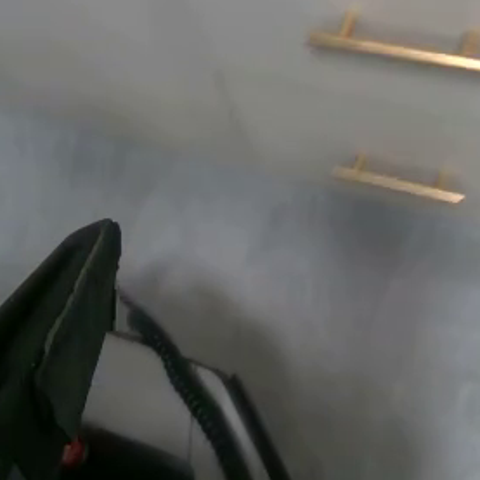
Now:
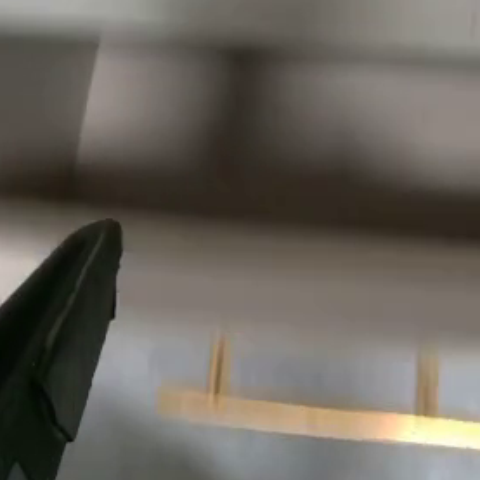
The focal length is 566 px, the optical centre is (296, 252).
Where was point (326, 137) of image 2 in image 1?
out of view
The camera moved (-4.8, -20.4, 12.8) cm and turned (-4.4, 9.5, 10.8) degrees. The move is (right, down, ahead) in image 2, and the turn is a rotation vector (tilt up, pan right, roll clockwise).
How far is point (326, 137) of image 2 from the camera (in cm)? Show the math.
Same point in image 1: out of view, so can't triangulate
Depth ~ 33.8 cm
